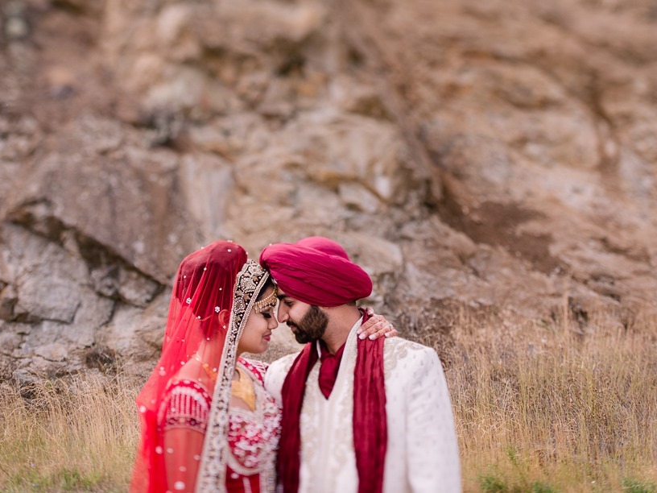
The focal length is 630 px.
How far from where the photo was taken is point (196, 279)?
2.77 m

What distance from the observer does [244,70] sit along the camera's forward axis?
27.1 feet

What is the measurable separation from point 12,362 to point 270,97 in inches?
178

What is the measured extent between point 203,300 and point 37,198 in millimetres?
4449

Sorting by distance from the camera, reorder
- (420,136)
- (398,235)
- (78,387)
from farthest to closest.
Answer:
(420,136)
(398,235)
(78,387)

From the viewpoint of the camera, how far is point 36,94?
25.8 ft

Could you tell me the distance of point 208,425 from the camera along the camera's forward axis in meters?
2.58

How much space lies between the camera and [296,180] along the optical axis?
750 cm

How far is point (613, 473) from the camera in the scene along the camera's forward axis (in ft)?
13.0

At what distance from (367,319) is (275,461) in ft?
2.59

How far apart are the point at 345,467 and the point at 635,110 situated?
7.81 meters

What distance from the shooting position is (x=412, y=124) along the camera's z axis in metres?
8.72

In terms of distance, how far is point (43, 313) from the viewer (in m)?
5.81

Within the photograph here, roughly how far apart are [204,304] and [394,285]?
12.2 ft

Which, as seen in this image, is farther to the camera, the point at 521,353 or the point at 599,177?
the point at 599,177

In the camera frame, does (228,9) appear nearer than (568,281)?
No

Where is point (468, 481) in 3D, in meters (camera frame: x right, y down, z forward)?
(0.90, 1.50, 3.99)

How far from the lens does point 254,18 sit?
842 centimetres

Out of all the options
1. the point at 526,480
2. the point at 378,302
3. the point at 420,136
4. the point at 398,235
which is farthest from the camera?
the point at 420,136

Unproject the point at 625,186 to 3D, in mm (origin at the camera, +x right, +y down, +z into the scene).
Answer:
(3897, -788, 8136)

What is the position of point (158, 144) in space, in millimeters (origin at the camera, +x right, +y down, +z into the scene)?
(-2090, -1251, 7744)

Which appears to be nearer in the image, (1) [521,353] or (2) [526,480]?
(2) [526,480]

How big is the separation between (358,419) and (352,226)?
457 cm
